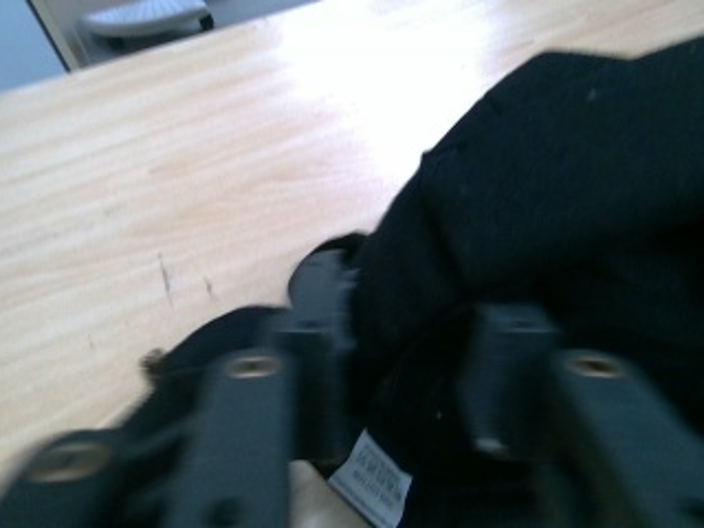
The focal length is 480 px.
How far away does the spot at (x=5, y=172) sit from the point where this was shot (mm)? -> 335 millimetres.
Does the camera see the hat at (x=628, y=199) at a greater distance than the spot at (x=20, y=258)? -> No.
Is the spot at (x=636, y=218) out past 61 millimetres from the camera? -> Yes.
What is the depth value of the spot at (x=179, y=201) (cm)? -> 30.2 centimetres.
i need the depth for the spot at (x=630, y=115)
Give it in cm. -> 8.5 centimetres.
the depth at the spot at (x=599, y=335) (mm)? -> 104 millimetres.
